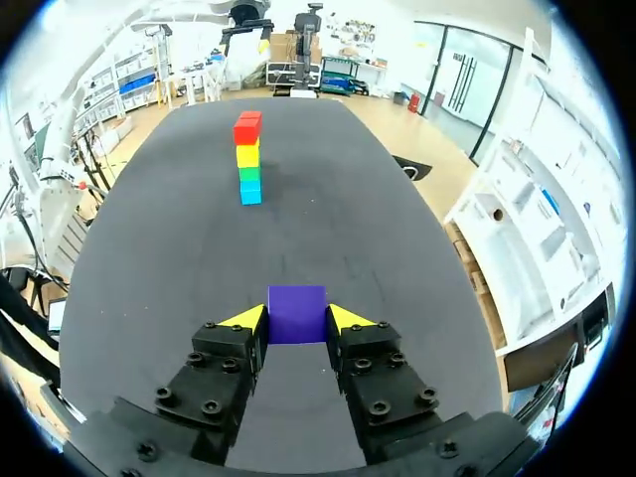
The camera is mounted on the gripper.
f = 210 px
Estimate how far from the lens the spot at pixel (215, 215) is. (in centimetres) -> Estimated at 29.9 centimetres.
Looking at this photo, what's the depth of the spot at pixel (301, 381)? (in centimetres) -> Looks like 17.6 centimetres.
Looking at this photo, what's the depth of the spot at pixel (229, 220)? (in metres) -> It's about 0.296 metres away.
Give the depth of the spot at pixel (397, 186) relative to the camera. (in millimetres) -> Close to 395 millimetres.
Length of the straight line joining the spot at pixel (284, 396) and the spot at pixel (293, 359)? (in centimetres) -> It's about 4.3 centimetres.
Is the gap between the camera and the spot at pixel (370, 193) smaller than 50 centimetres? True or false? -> True
